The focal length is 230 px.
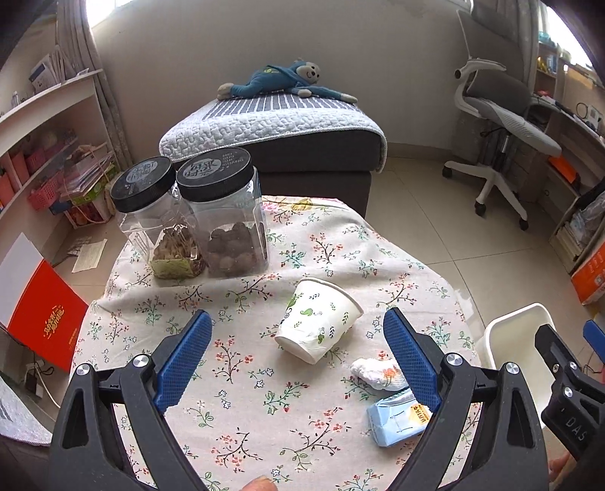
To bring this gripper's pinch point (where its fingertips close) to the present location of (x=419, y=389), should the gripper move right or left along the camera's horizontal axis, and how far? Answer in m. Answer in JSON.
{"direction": "right", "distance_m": 0.048}

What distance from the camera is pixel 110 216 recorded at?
2.906 feet

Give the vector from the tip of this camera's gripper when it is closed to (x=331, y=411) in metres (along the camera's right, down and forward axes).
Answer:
(0.036, 0.137, 0.073)

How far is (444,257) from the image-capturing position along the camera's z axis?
67.0 centimetres

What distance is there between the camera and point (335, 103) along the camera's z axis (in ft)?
1.776

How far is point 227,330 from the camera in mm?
271

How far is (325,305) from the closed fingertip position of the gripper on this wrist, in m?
0.113

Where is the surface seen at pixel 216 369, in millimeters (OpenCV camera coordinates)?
(-96, 140, 236)

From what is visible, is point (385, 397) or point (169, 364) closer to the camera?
point (169, 364)

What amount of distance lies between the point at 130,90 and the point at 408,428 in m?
1.461

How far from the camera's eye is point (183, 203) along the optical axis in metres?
0.239

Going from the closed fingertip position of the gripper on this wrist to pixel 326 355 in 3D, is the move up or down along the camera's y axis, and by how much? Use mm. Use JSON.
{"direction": "down", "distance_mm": 87}

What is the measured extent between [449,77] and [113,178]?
5.891ft

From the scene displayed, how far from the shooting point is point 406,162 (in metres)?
1.108

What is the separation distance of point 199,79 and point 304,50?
1.621ft

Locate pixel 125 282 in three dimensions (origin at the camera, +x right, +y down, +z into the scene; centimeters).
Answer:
(-29.5, 5.6, 31.8)

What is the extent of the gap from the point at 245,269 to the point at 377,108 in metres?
1.082

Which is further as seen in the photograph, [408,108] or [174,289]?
[408,108]

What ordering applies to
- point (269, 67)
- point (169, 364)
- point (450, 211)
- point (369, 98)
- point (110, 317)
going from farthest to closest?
point (369, 98), point (450, 211), point (269, 67), point (110, 317), point (169, 364)

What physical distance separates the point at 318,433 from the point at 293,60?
1182 mm

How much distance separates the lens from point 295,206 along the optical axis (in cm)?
41.5

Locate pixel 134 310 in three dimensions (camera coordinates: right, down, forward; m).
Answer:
(-0.247, 0.092, 0.280)

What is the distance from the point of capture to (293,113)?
0.479m

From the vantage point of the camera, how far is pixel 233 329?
0.273 meters

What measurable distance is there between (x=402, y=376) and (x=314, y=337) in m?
0.107

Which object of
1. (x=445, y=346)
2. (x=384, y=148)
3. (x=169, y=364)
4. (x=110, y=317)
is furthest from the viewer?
(x=384, y=148)

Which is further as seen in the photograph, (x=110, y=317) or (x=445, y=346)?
(x=110, y=317)
